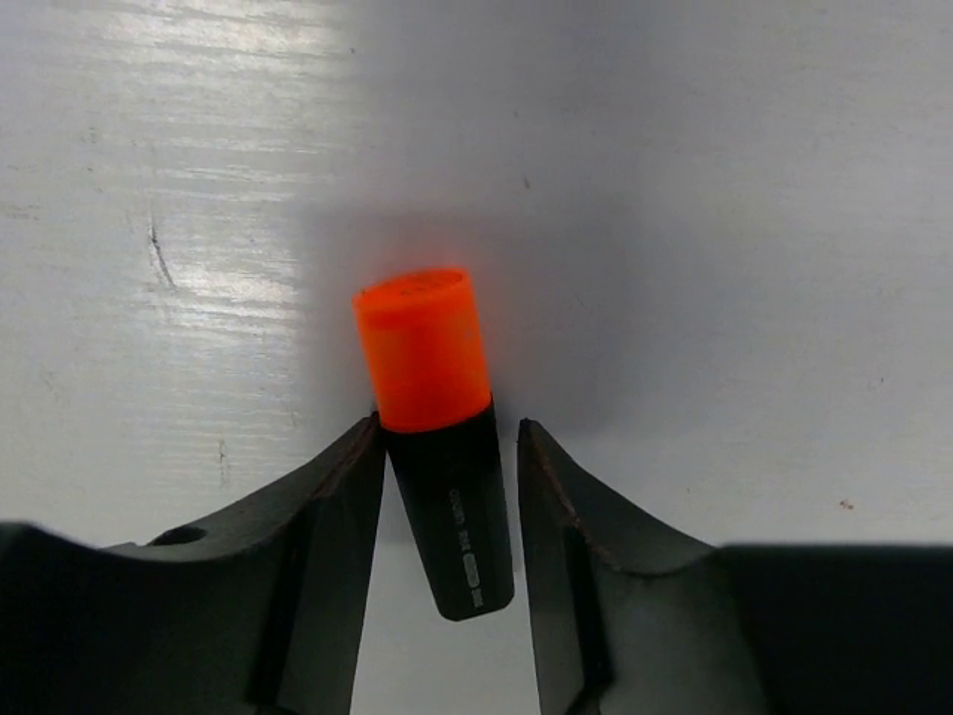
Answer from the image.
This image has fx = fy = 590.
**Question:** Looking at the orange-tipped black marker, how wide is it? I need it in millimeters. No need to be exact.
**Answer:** 26

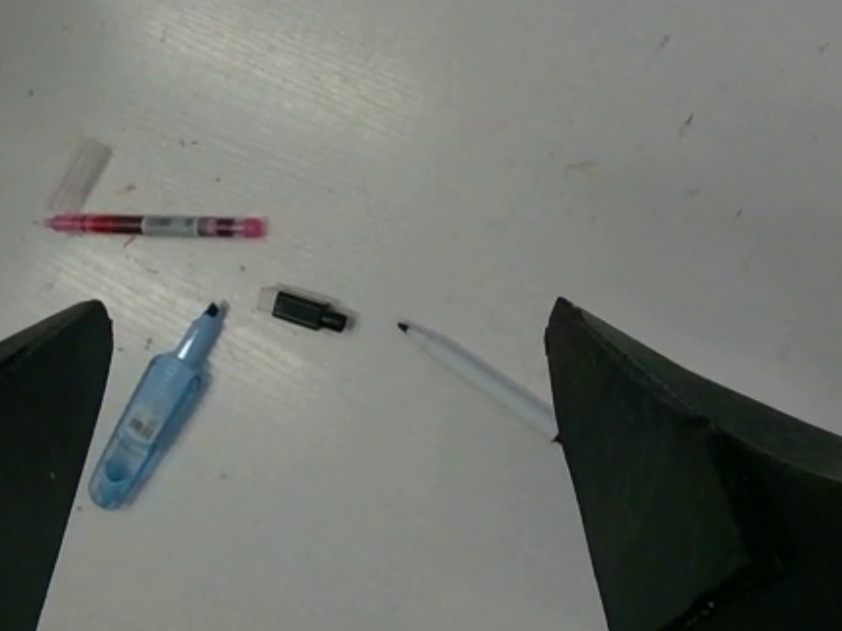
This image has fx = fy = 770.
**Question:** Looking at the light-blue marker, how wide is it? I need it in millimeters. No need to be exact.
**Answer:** 28

